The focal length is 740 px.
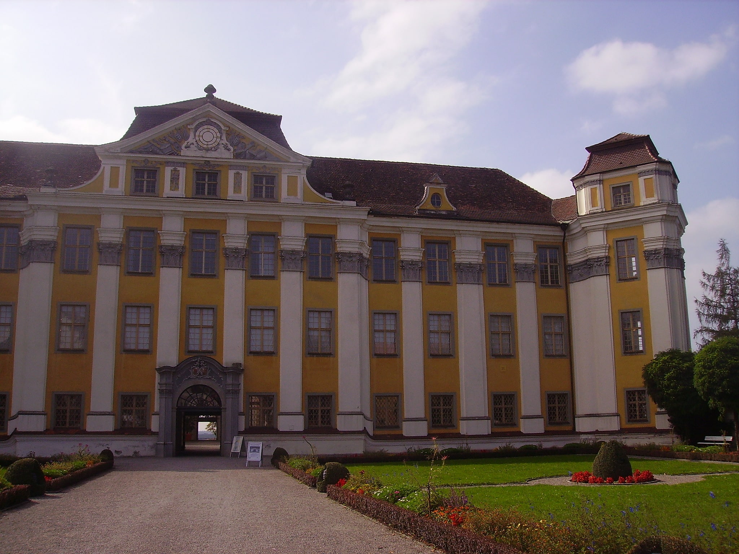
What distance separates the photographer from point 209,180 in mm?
36094

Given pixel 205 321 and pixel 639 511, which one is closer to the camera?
pixel 639 511

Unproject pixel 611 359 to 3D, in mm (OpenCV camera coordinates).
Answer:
(12197, 4151, 37062)

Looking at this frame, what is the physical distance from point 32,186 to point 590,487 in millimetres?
29422

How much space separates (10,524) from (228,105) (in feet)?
91.3

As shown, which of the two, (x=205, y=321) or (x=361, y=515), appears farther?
(x=205, y=321)

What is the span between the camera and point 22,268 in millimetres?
34438

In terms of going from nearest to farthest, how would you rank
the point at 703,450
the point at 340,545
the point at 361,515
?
the point at 340,545
the point at 361,515
the point at 703,450

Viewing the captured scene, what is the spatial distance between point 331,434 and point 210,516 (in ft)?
58.3

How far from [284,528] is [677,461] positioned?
18910mm

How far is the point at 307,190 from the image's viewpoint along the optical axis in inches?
1444

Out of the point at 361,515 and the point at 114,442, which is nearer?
the point at 361,515

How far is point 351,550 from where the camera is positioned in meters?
13.0

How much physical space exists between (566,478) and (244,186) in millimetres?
20811

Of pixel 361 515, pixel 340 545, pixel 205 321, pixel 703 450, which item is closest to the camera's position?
pixel 340 545

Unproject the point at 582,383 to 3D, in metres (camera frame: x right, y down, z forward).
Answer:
(11.02, 5.49, 38.03)

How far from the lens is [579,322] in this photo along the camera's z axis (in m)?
38.8

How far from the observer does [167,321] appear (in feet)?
113

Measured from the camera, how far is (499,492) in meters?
19.2

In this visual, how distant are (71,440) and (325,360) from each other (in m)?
11.8

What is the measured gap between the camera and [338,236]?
3666cm

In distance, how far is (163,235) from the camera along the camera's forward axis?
1382 inches

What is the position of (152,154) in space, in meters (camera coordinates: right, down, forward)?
(-10.46, -5.90, 35.47)
